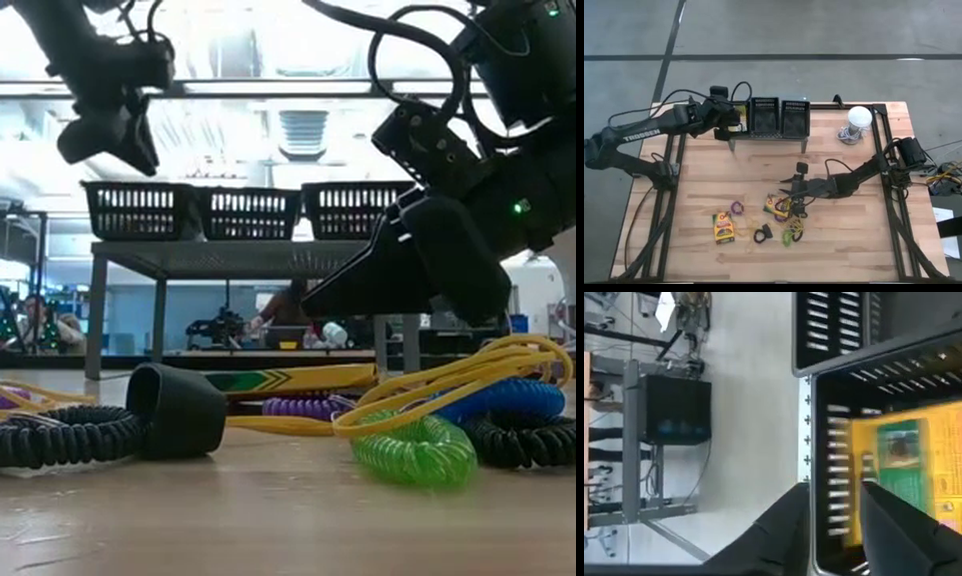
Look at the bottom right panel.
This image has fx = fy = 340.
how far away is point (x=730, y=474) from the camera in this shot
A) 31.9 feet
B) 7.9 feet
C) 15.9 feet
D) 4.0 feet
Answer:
B) 7.9 feet
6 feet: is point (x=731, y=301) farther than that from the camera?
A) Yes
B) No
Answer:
A) Yes
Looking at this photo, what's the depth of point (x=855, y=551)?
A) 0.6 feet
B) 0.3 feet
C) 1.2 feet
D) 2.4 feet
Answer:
A) 0.6 feet
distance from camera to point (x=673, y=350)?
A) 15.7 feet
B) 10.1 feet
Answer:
B) 10.1 feet
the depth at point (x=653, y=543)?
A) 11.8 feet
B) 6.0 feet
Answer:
A) 11.8 feet
